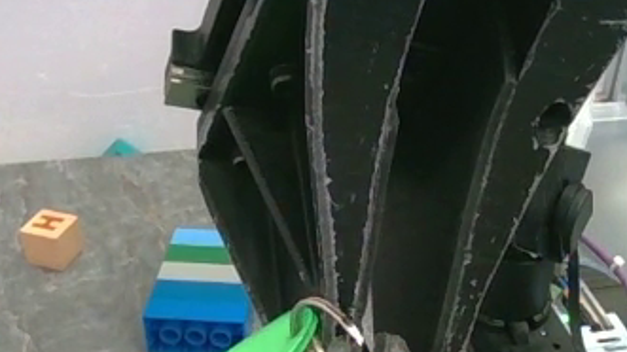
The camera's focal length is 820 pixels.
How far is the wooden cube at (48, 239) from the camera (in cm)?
54.7
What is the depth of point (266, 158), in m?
0.176
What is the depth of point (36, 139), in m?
0.738
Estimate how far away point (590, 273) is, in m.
0.611
